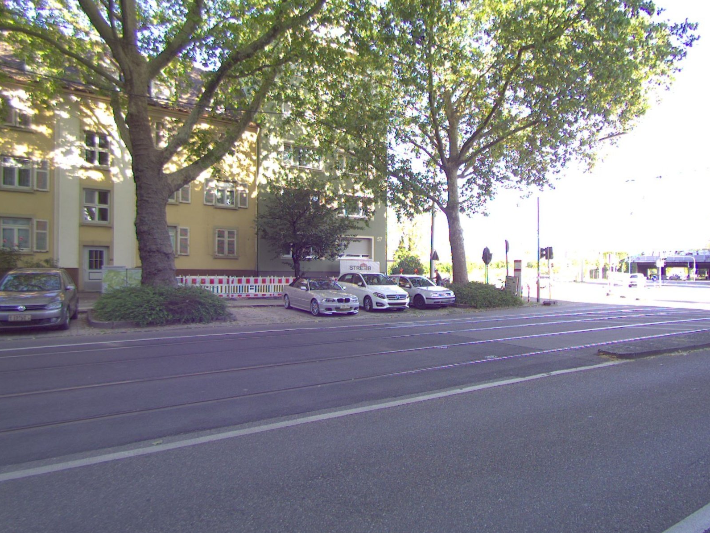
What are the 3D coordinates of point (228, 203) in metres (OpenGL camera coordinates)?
(-7.79, 3.72, -27.29)

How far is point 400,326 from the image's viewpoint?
36.8 feet

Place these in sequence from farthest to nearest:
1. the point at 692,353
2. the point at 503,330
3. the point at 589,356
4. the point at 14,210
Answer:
1. the point at 14,210
2. the point at 503,330
3. the point at 692,353
4. the point at 589,356

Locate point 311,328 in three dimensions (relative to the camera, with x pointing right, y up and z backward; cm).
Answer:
(-103, -144, -1059)

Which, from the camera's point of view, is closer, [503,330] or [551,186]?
[503,330]

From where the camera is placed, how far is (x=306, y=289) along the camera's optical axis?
1644 centimetres

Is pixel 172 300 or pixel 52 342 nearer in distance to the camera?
pixel 52 342

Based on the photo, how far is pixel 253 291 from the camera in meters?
21.6

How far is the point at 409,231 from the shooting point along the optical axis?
72778 millimetres

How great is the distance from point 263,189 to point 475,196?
13.2 m

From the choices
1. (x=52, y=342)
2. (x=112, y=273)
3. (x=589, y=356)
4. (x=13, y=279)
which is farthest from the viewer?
(x=112, y=273)

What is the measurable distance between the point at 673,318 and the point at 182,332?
561 inches

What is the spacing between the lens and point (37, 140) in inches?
882

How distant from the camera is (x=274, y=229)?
88.8 feet

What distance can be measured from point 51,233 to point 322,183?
15629mm

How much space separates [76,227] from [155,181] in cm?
1180

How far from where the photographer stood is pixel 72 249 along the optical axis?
2298cm

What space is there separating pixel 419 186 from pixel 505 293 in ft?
21.1

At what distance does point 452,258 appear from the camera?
73.2 feet

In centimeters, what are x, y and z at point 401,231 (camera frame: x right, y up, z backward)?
(733, 520, -6883)

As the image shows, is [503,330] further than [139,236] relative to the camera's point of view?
No

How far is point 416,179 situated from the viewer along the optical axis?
67.0ft

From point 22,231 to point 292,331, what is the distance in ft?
64.1
